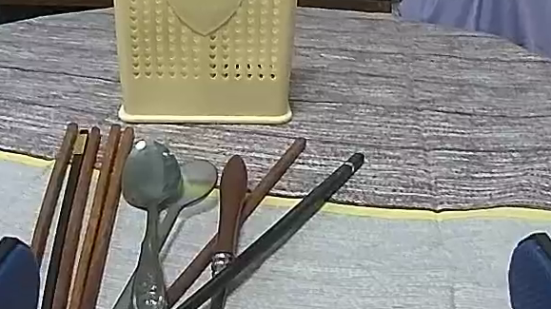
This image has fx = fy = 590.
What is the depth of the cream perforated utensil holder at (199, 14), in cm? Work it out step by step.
True size ≈ 13.1 cm
Opposite edges: (115, 14), (294, 16)
Size in pixels = √((294 - 115)² + (16 - 14)²) = 179 px
Depth = focal length · true size / size in pixels = 590 · 13.1 / 179 = 43.2 cm
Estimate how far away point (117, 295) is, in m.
0.248
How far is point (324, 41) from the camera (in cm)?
67.9
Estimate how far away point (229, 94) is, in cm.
44.3
